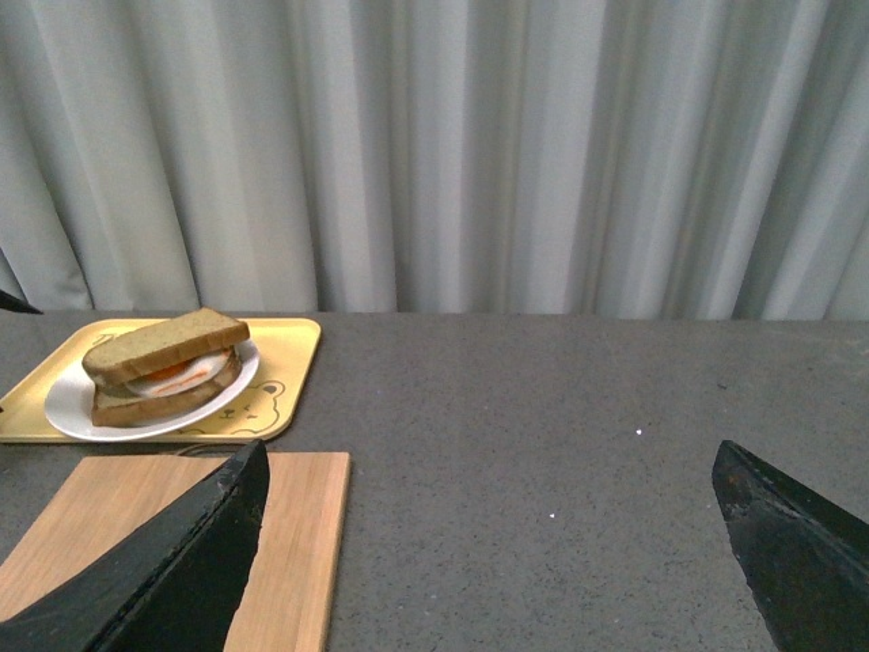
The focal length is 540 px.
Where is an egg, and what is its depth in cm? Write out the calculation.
Pixel: (182, 376)
Opposite edges: (135, 393), (226, 362)
Span in the image = √((226 - 135)² + (393 - 362)²) = 96 px
Real span ≈ 8.6 cm
Distance = focal length · real span / span in the image = 540 · 8.6 / 96 = 48.4 cm
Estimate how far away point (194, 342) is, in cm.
52.0
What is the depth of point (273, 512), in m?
0.427
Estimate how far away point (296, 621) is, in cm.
35.0
